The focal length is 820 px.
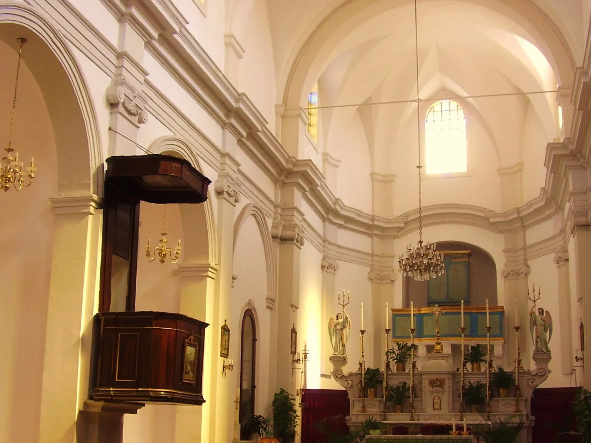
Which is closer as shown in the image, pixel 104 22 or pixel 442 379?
pixel 104 22

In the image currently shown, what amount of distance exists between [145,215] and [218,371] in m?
2.69

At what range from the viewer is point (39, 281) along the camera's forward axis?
31.3 feet

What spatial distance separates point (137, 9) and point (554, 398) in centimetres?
1135

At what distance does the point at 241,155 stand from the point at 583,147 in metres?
6.32

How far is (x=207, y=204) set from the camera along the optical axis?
40.9 ft

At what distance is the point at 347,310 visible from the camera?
20.6m

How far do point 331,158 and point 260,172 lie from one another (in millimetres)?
5132

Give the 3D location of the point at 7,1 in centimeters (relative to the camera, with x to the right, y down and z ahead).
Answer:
(-271, -207, 780)

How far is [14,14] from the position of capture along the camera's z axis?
7936 millimetres

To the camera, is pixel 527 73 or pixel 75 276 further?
pixel 527 73

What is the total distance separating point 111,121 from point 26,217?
4.95ft

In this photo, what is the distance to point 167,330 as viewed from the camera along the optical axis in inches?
338

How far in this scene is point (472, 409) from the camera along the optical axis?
50.4 ft

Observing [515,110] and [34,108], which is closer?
[34,108]

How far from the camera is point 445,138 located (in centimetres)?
2268

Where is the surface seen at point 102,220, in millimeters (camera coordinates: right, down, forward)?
(-2170, -15, 9211)

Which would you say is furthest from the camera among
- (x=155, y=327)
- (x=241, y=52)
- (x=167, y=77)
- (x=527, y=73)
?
(x=527, y=73)

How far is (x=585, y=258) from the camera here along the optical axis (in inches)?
597

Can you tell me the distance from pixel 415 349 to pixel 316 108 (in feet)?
21.0

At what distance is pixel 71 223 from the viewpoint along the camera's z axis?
29.7 ft

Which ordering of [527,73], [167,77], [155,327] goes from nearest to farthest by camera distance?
[155,327]
[167,77]
[527,73]

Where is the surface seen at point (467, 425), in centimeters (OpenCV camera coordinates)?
(312, 371, 1464)
